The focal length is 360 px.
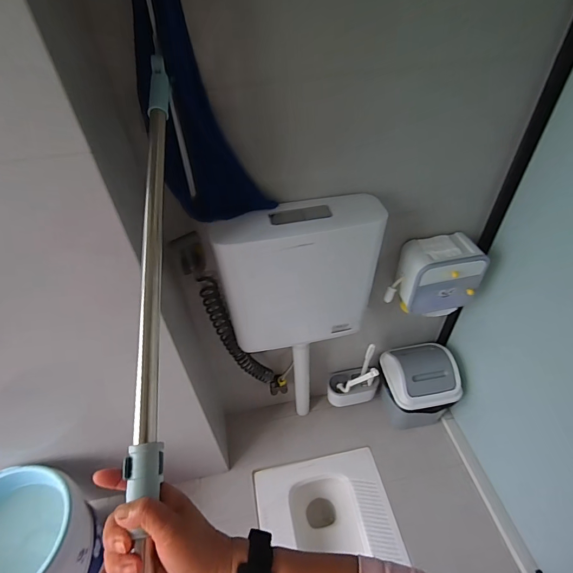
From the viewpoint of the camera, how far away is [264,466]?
1.235m

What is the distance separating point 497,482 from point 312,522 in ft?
2.057

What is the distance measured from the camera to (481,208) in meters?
0.914

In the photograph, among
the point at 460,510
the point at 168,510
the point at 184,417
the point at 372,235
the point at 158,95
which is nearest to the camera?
the point at 168,510

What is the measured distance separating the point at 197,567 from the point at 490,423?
1122 mm

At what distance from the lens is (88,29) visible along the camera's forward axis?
1.723ft

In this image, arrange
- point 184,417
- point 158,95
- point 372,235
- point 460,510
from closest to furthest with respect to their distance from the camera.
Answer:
point 158,95 < point 372,235 < point 184,417 < point 460,510

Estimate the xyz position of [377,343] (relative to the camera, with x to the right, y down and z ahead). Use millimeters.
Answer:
(317, 200, 1247)

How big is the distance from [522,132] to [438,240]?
0.288 m

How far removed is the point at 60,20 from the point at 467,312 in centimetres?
118.1

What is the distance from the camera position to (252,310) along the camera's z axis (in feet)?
2.817

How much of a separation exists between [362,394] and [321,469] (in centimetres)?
29.9

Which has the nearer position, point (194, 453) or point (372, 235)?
point (372, 235)

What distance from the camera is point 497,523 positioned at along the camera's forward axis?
3.607 ft

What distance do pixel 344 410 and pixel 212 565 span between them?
3.702 ft

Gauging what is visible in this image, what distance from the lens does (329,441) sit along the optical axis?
132.7cm

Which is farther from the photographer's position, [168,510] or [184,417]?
[184,417]

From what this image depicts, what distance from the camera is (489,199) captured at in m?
0.899

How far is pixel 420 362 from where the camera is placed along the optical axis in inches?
44.97

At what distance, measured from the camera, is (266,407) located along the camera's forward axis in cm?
129.4

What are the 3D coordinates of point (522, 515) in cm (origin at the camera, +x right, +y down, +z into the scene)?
(69.3, 67.2, 104.9)

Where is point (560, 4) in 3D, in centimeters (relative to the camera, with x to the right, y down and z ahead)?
(50.4, -51.7, 65.5)

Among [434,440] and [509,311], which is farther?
[434,440]
